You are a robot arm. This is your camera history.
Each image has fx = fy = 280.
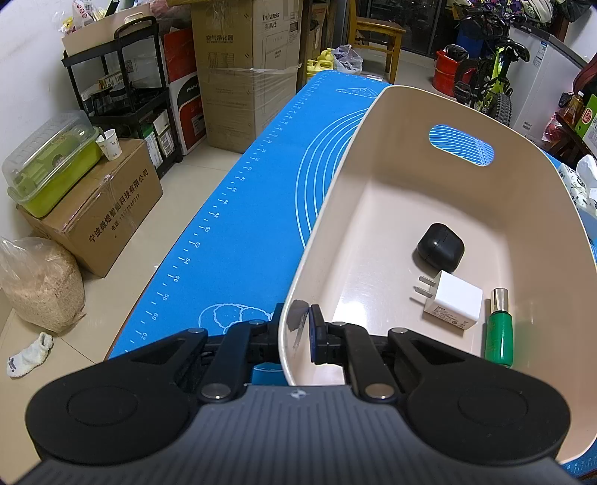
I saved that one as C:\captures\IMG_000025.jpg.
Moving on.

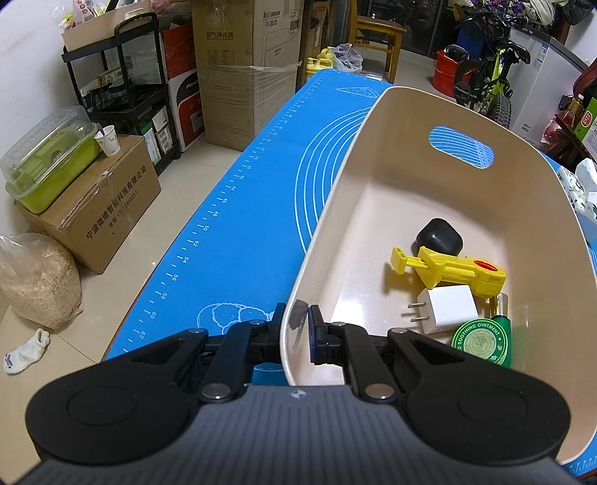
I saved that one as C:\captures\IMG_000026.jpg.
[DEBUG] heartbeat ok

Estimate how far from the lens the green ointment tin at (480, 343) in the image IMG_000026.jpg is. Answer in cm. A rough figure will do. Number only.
17

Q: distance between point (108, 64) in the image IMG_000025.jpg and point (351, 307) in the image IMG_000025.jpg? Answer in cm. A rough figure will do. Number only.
118

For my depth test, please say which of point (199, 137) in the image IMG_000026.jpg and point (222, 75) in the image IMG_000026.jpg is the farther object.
point (199, 137) in the image IMG_000026.jpg

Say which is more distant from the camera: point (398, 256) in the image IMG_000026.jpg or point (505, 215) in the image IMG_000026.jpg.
point (505, 215) in the image IMG_000026.jpg

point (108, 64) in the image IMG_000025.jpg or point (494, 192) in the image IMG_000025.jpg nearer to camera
point (494, 192) in the image IMG_000025.jpg

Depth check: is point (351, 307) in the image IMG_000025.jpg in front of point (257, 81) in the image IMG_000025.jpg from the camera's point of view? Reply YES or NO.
YES.

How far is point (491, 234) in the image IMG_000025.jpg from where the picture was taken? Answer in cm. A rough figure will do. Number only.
27

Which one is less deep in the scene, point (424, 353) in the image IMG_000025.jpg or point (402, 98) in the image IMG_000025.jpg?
point (424, 353) in the image IMG_000025.jpg

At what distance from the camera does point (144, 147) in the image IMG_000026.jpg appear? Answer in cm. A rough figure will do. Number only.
73

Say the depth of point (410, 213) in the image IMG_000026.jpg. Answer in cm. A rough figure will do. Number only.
28

